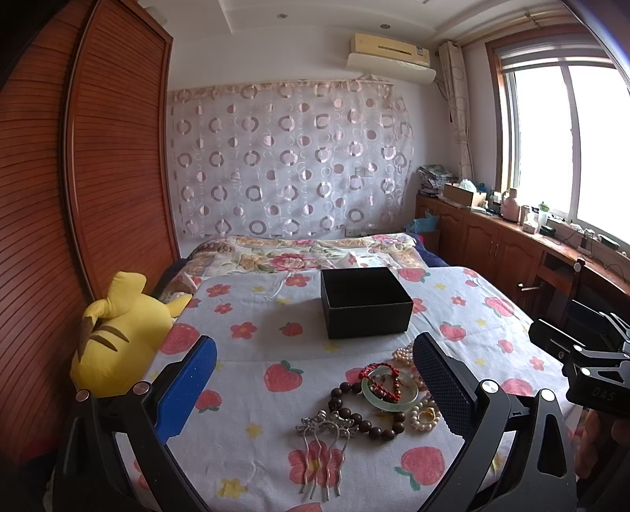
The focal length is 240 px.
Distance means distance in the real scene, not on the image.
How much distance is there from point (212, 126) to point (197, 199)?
2.269ft

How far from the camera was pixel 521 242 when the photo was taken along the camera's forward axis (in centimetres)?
106.4

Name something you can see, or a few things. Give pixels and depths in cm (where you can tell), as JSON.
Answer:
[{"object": "floral quilt", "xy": [299, 256], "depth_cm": 134.7}, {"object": "wooden wardrobe", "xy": [79, 196]}, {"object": "yellow plush toy", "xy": [117, 338], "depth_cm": 43.7}, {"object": "silver hair comb", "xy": [320, 457], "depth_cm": 18.4}, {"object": "green jade bangle", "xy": [389, 394]}, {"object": "strawberry-print sheet", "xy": [256, 354], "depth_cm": 32.2}]

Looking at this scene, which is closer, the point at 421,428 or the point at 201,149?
the point at 421,428

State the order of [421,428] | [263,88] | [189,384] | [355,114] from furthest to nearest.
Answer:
[355,114] → [263,88] → [421,428] → [189,384]

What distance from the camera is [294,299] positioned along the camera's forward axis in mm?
456

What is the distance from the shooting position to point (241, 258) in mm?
1260

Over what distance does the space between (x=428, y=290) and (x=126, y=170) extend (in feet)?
3.770

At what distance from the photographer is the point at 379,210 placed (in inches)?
88.84

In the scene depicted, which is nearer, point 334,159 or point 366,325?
point 366,325

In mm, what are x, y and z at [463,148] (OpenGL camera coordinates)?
(1383, 1109, -1744)

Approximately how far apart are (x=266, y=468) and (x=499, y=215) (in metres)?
2.064

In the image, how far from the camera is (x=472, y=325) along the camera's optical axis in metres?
0.356

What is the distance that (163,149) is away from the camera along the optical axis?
3.337ft

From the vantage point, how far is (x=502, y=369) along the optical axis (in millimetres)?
254

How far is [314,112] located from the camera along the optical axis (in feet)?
6.029

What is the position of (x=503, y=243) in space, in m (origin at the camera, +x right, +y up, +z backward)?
(1.228, 0.161, -1.216)

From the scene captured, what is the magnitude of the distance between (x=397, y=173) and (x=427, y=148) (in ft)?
1.533
